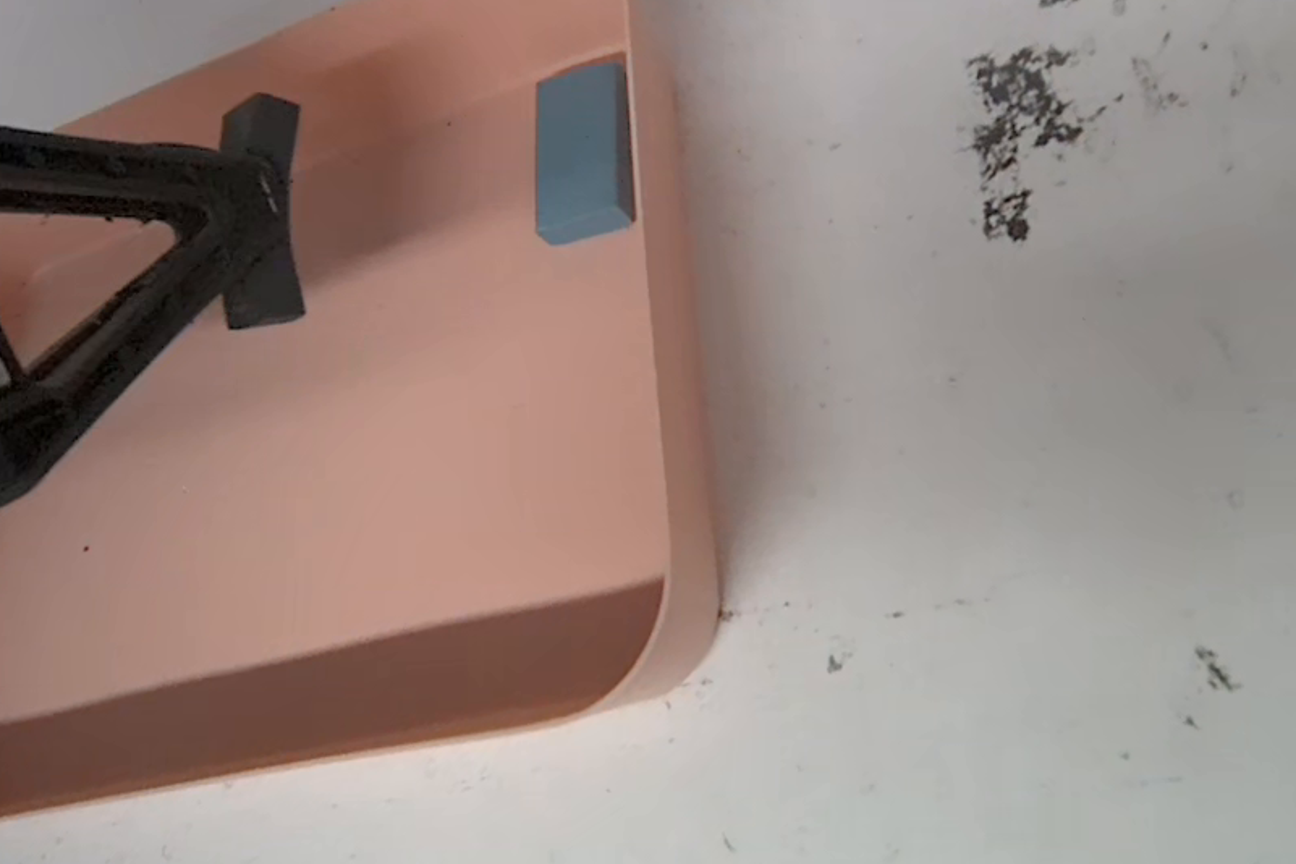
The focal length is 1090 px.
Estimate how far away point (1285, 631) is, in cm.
21.0
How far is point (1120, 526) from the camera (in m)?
0.226
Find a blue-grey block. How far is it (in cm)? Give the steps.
Location: (589, 177)
Edges: (577, 70), (588, 238)
Size in the image = sqrt((588 - 577)**2 + (238 - 70)**2) = 168 px
Actual size ~ 4.5 cm
Distance from the camera = focal length * actual size / size in the image = 1090 * 4.5 / 168 = 29.2 cm
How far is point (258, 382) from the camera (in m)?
0.321
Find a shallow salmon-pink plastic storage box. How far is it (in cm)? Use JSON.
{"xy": [374, 533], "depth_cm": 29.1}
